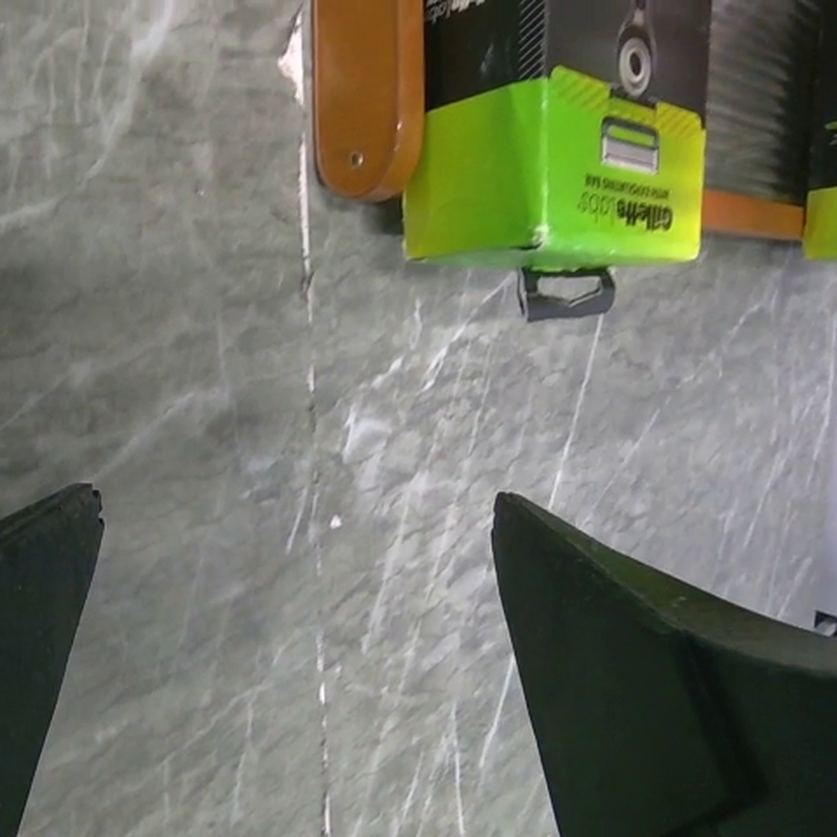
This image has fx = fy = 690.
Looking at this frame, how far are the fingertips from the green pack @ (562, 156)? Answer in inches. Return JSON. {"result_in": 4.9}
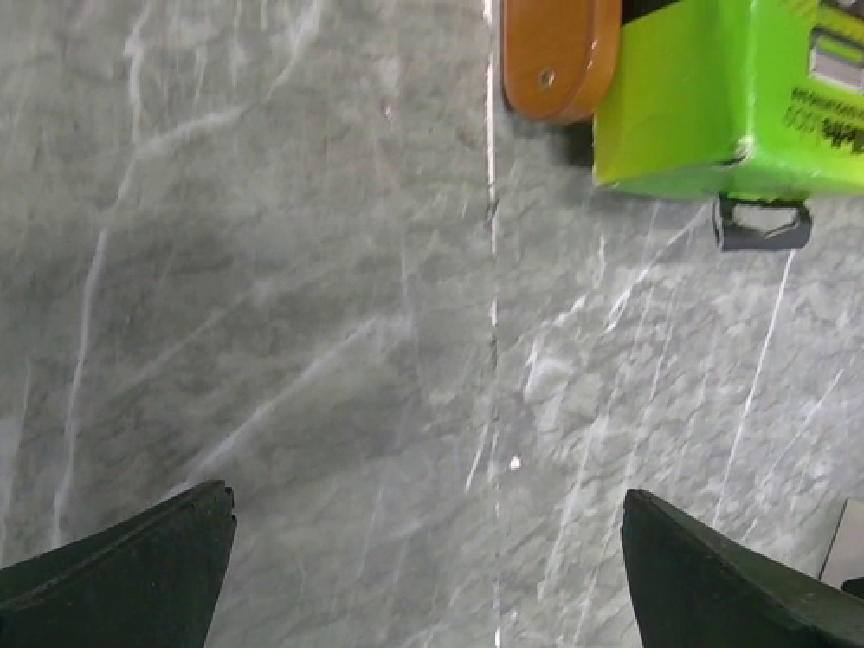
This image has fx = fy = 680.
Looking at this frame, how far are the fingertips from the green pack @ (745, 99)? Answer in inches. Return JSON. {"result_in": 5.2}
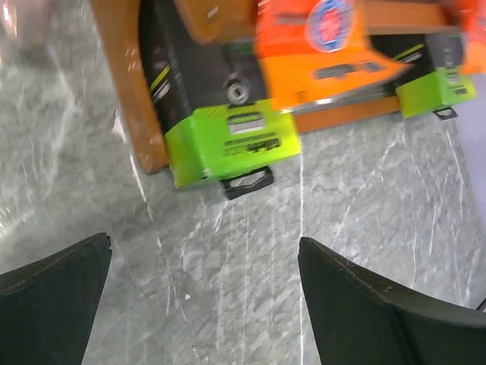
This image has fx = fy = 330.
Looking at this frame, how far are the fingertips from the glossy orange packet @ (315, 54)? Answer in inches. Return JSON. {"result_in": 3.9}
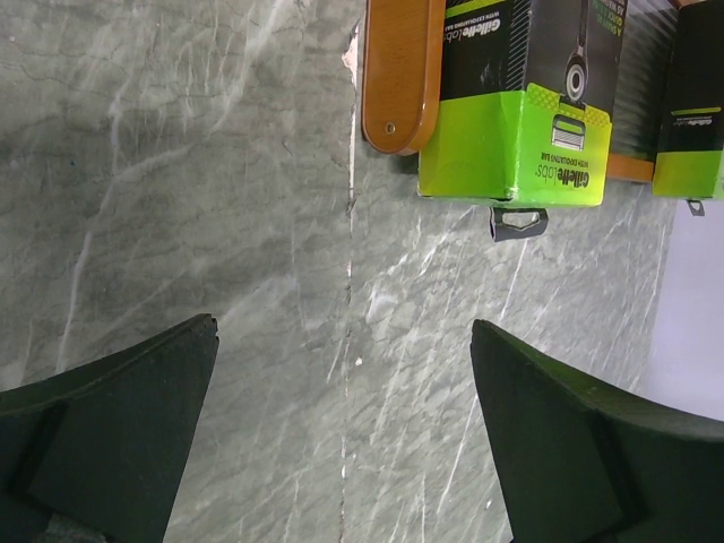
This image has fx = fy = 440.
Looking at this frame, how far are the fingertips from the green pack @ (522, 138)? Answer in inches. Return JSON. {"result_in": 4.3}
